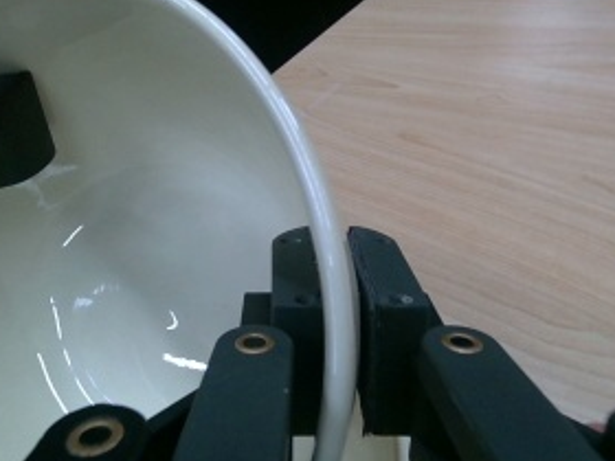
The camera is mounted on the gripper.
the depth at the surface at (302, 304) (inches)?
Around 3.1 inches.

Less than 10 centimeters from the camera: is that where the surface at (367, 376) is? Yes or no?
yes

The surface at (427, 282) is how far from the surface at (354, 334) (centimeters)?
That's roughly 18.0 centimeters.

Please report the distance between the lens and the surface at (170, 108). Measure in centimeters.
That's 13.0 centimeters.

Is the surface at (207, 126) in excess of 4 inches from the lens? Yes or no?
yes

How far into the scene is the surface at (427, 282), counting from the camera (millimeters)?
Roughly 248 millimeters from the viewpoint.

